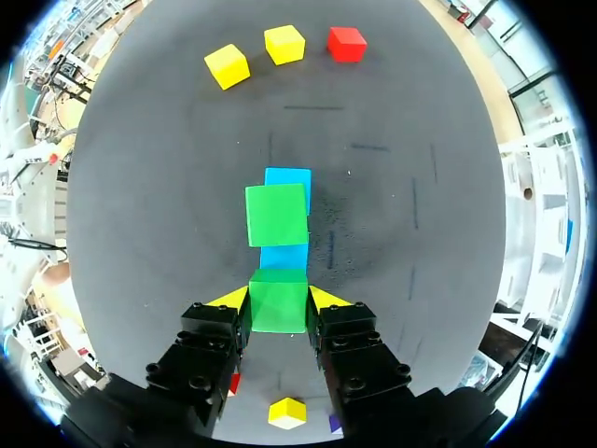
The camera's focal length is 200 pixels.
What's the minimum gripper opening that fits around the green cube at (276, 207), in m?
0.028
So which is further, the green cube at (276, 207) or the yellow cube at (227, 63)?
yellow cube
